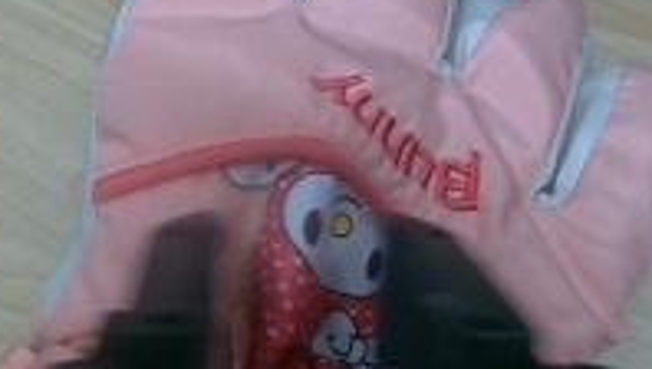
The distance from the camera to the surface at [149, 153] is 11.9 cm.
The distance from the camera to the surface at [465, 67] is 14.3 cm.
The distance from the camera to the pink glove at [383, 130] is 12.8 cm.
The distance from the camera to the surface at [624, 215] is 13.8 cm.
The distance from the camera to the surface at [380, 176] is 12.4 cm.
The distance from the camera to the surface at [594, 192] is 13.9 cm.
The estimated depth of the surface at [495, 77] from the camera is 14.1 cm.
